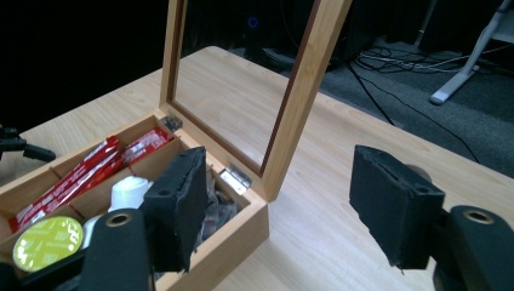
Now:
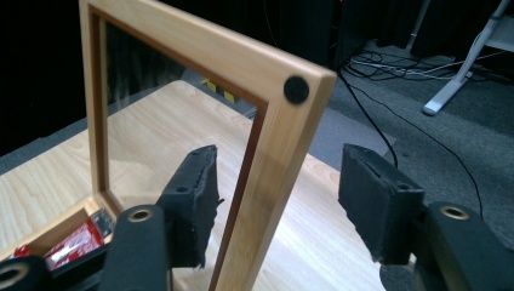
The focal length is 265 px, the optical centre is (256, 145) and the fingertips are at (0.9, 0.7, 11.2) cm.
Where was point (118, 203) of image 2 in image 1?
[184, 108]
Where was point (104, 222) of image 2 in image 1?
[171, 124]
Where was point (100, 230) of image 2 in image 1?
[168, 130]
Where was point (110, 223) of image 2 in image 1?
[177, 123]
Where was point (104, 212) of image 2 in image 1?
[171, 117]
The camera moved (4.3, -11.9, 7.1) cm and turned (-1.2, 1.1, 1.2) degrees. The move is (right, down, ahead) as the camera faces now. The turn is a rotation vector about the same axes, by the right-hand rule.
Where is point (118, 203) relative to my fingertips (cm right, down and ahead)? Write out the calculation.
Same point in image 1: (184, 108)
Lens distortion: small
Corrected for the turn = (184, 108) rotated by (1.2, -1.1, -1.2) degrees = (177, 104)
Parallax in y = 104 - 203 = -99 px
Pixels from centre = 104 - 145 = -41 px
Depth = (focal length · move down - pixels from centre · move ahead) / parallax = (265 · (-11.9) - (-41) · 7.1) / (-99) = (-3153.5 - (-291.1)) / (-99) = -2862.4 / (-99) = 28.9 cm
Right of the camera ≈ -15.2 cm
Down from the camera ≈ 6.4 cm
From the fingertips = (right, down, depth) - fingertips = (-15.2, 6.4, 28.9) - (0.9, 0.7, 11.2) = (-16.1, 5.7, 17.7) cm
Between the fingers? no
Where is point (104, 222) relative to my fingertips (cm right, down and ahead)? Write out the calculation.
Same point in image 1: (171, 124)
Lens distortion: small
Corrected for the turn = (171, 124) rotated by (1.2, -1.1, -1.2) degrees = (165, 120)
Parallax in y = 120 - 222 = -102 px
Pixels from centre = 120 - 145 = -25 px
Depth = (focal length · move down - pixels from centre · move ahead) / parallax = (265 · (-11.9) - (-25) · 7.1) / (-102) = (-3153.5 - (-177.5)) / (-102) = -2976 / (-102) = 29.2 cm
Right of the camera ≈ -17.0 cm
Down from the camera ≈ 8.6 cm
From the fingertips = (right, down, depth) - fingertips = (-17.0, 8.6, 29.2) - (0.9, 0.7, 11.2) = (-17.9, 7.9, 18.0) cm
Between the fingers? no
